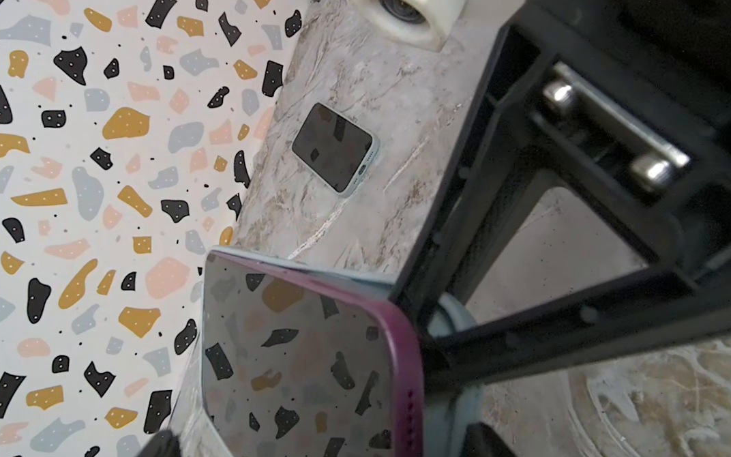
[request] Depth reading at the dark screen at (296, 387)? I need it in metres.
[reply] 0.125 metres
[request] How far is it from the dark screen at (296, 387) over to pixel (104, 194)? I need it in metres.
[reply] 0.561 metres
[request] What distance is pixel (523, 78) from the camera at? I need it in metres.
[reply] 0.095 metres
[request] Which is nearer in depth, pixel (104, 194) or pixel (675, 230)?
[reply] pixel (675, 230)
